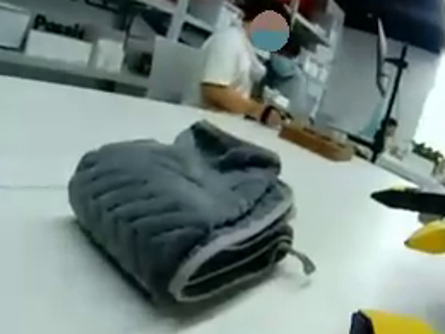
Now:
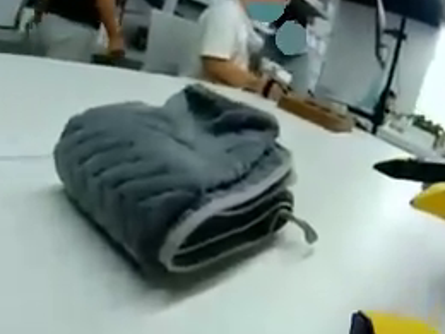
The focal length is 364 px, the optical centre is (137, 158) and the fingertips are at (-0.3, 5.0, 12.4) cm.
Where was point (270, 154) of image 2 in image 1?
[272, 191]
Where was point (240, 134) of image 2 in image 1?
[245, 171]
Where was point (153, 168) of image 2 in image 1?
[165, 205]
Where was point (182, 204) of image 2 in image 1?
[192, 240]
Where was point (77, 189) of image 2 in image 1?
[91, 221]
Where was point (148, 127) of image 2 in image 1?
[160, 166]
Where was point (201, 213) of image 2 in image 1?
[209, 248]
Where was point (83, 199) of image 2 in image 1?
[96, 231]
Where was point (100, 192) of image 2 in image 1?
[114, 226]
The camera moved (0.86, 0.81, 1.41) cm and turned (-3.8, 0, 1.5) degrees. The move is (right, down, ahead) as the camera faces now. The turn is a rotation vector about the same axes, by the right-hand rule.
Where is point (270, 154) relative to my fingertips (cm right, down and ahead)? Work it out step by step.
Same point in image 1: (272, 191)
Lens distortion: small
Without the rotation = (272, 191) rotated by (3.8, 0, -1.5) degrees = (272, 163)
Shift in y = 163 - 154 = 9 px, too small to triangulate
Depth by eye ~ 26.8 cm
Right of the camera ~ 10.3 cm
Down from the camera ~ -0.3 cm
Offset = (right, down, depth) - fingertips = (10.3, -0.3, 26.8) - (-0.3, 5.0, 12.4) = (10.6, -5.3, 14.4) cm
Between the fingers? no
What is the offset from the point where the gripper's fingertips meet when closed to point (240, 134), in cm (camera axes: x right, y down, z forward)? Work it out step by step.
Same point in image 1: (245, 171)
Lens distortion: too large to triangulate
Depth by eye ~ 27.9 cm
Right of the camera ~ 8.1 cm
Down from the camera ~ -1.9 cm
Offset = (right, down, depth) - fingertips = (8.1, -1.9, 27.9) - (-0.3, 5.0, 12.4) = (8.4, -6.9, 15.5) cm
Between the fingers? no
